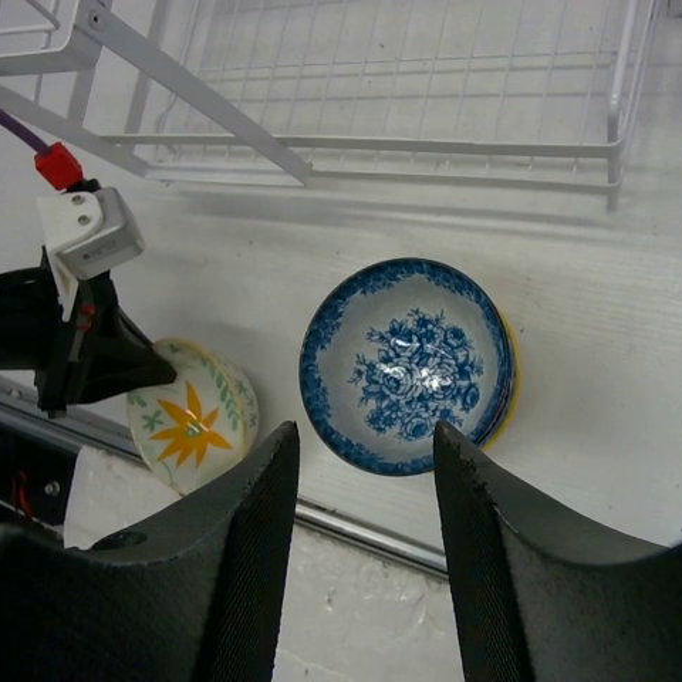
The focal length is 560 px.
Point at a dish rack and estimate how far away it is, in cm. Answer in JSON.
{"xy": [510, 93], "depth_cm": 39.3}
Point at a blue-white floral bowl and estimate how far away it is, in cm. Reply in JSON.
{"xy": [407, 348], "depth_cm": 33.8}
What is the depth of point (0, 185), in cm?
62.6
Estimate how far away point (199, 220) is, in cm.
49.7
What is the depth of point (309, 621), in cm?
40.7
